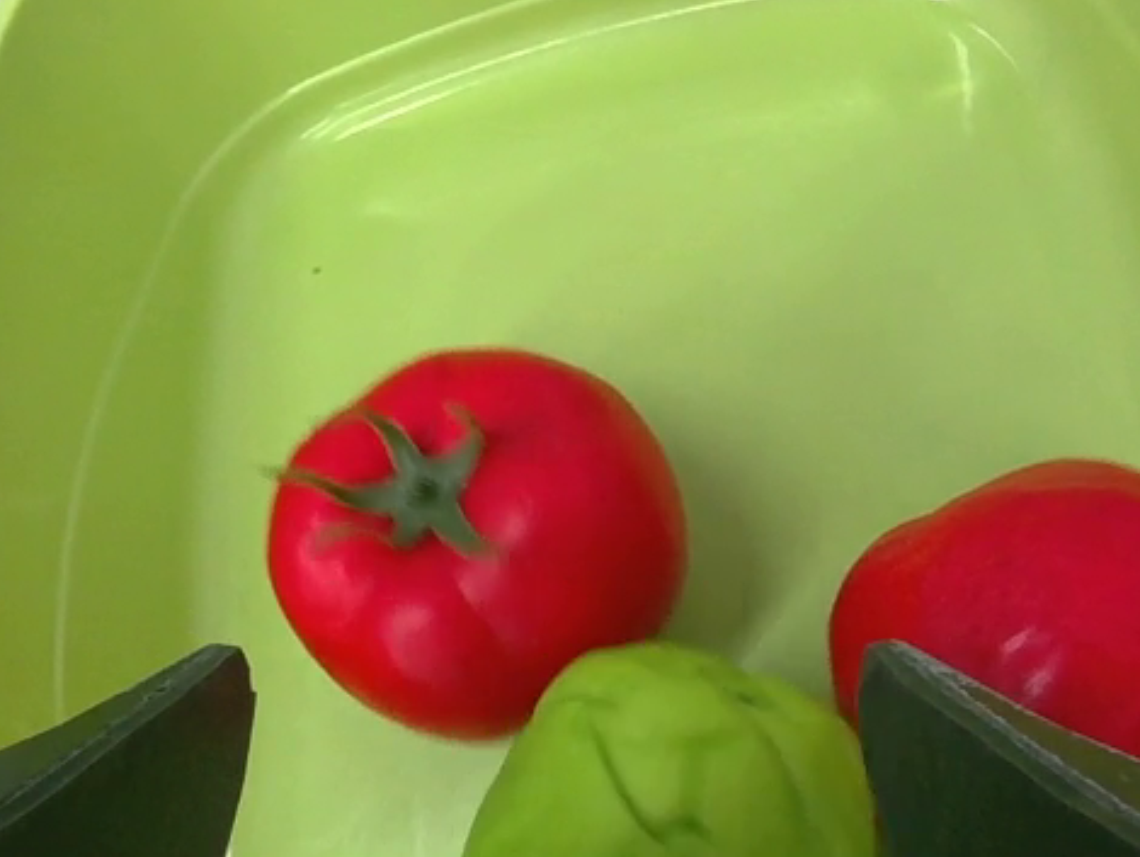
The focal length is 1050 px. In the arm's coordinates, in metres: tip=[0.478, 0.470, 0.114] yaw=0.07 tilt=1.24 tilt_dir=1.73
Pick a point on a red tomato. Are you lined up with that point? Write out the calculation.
Red tomato: pixel (479, 542)
Where the gripper would land if lowered vertically: (585, 694)
Error right in the picture ~ -0.020 m
Error up in the picture ~ 0.028 m
Picture right, in the arm's axes = (cos(yaw), sin(yaw)) = (cos(0.07), sin(0.07)) = (0.998, 0.070)
Picture up, in the arm's axes = (-sin(yaw), cos(yaw)) = (-0.070, 0.998)
Move = error right * picture right + error up * picture up = -0.020 * (0.998, 0.070) + 0.028 * (-0.070, 0.998) = (-0.022, 0.027) m
New position = tip + move = (0.478, 0.470) + (-0.022, 0.027) = (0.456, 0.497) m
Distance to move = sqrt((-0.022)**2 + 0.027**2) = 0.035 m
Lined up (within 0.02 m)? 0.035 >= 0.02, so no
